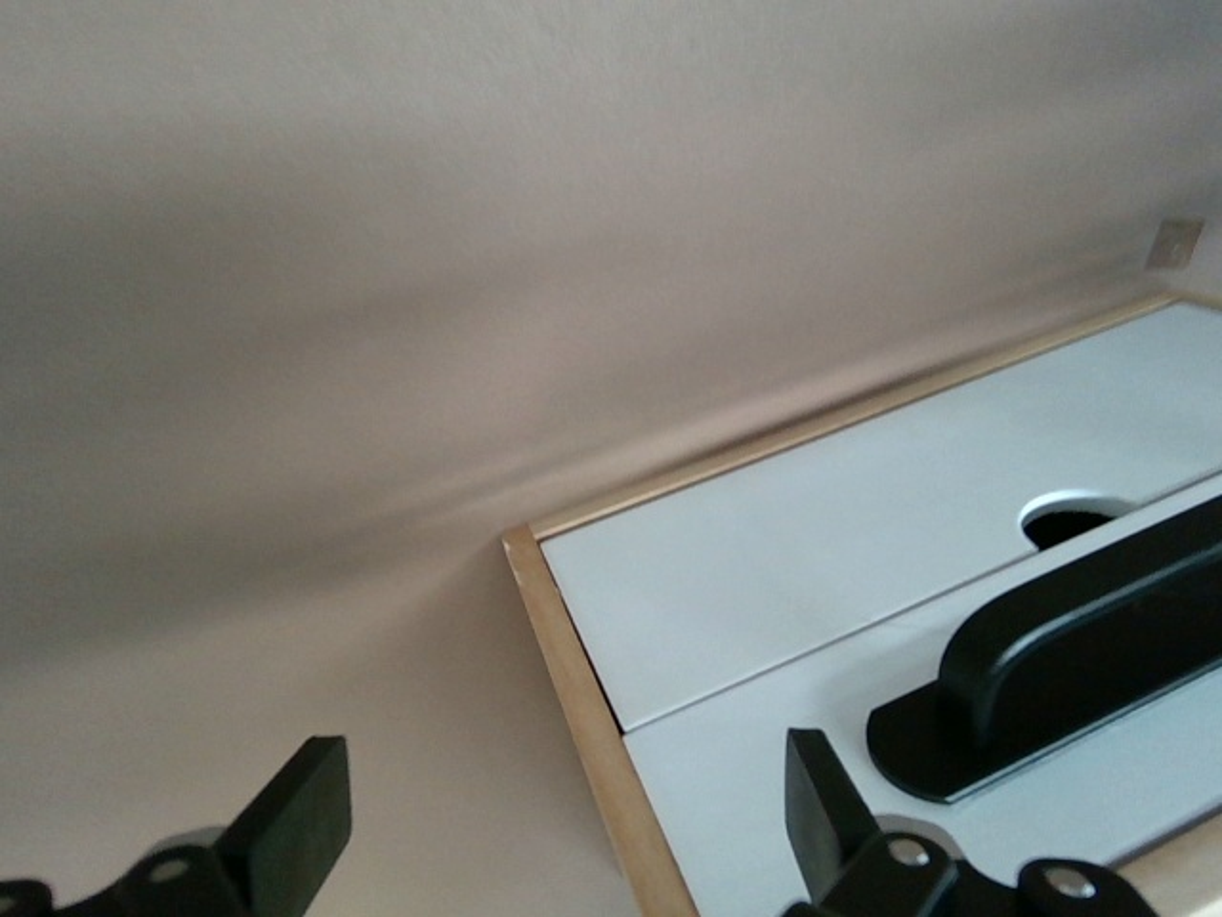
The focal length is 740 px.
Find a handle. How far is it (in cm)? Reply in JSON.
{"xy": [1070, 648], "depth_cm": 20.3}
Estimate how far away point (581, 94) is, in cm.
23.2
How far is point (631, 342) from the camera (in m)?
0.278
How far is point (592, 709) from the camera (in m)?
0.220
